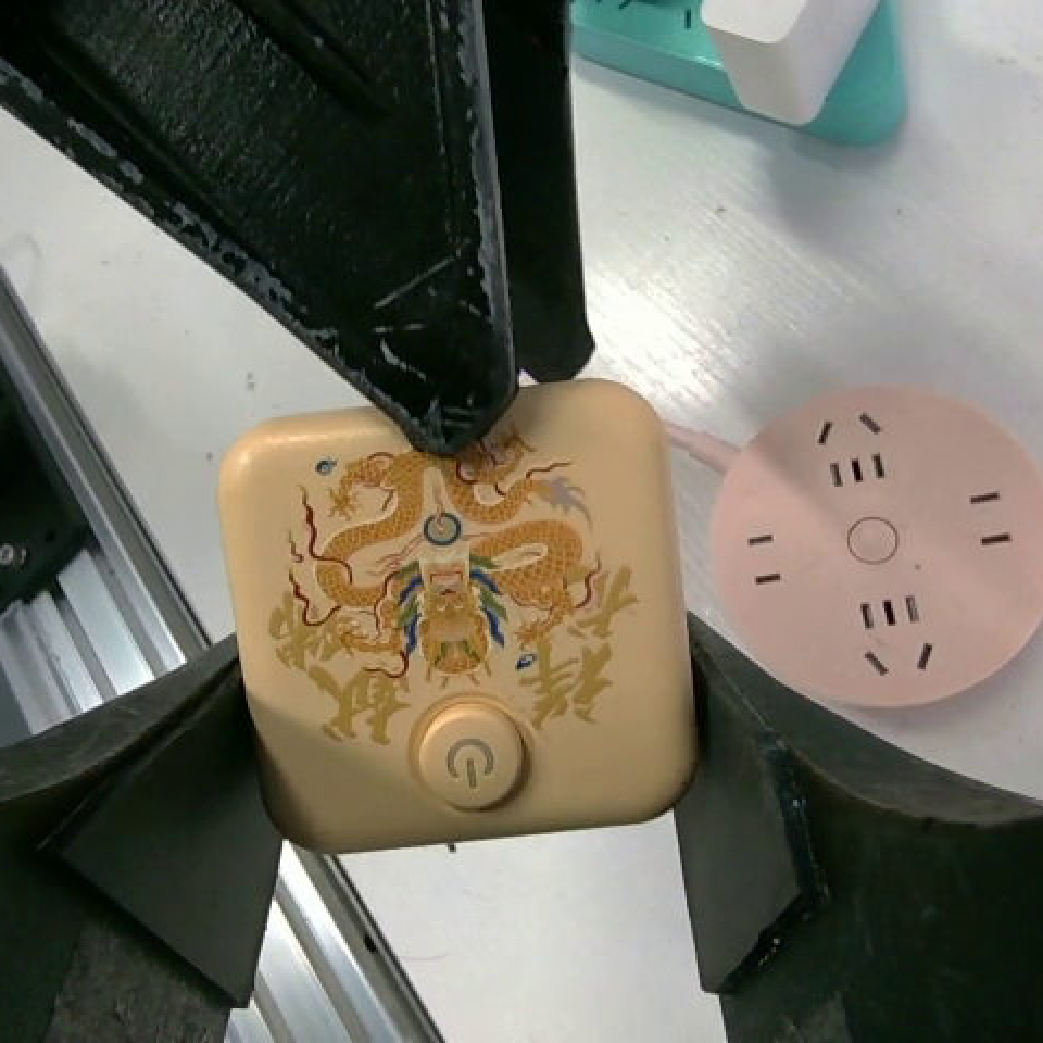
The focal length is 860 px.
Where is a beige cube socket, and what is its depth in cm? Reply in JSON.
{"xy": [466, 661], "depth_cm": 10.3}
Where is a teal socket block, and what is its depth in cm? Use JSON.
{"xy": [655, 42], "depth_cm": 32.8}
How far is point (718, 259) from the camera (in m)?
0.331
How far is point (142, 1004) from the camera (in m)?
0.082
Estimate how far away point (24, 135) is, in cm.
51.2
